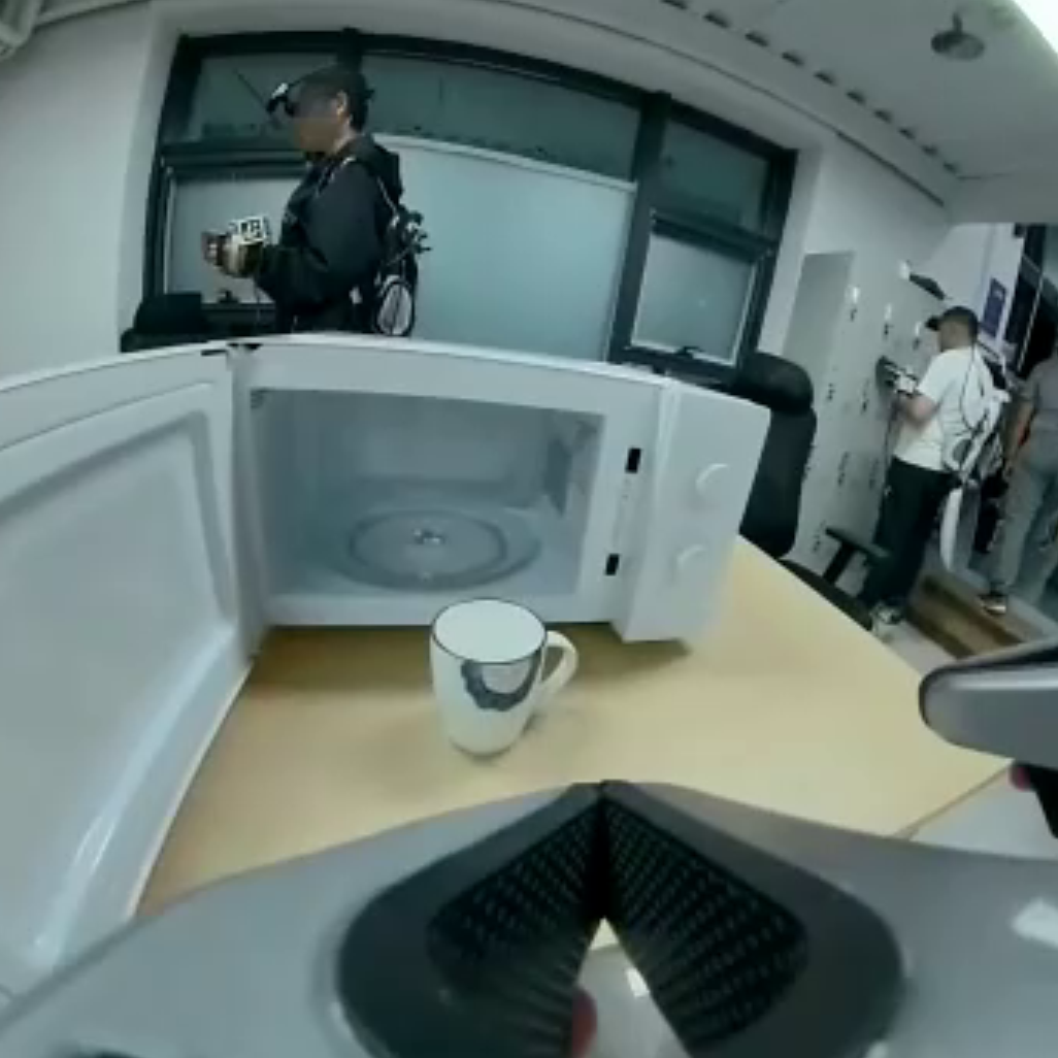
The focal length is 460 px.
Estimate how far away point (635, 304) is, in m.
2.378
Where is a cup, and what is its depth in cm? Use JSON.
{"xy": [490, 679], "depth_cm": 27.6}
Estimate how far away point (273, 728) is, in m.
0.282
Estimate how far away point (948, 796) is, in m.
0.329
